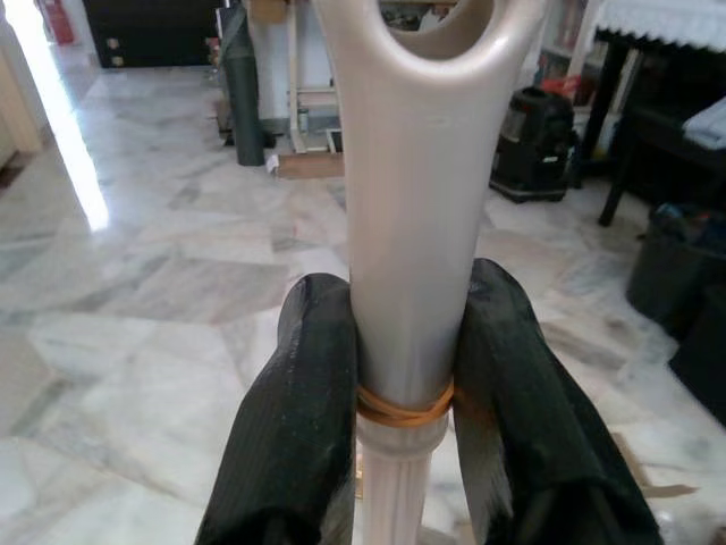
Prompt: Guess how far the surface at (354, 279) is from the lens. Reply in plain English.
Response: I'd estimate 7.9 centimeters.

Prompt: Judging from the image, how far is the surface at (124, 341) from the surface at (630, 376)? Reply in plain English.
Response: Around 124.8 centimeters, point to point.

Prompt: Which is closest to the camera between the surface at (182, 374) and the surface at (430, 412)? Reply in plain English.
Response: Should be the surface at (430, 412).

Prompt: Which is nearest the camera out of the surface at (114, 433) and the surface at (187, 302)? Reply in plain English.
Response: The closer one is the surface at (114, 433).

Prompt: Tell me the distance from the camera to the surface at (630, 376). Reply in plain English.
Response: It's roughly 112.6 centimeters from the lens.

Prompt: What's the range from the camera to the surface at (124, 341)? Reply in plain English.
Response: That's 113.8 centimeters.

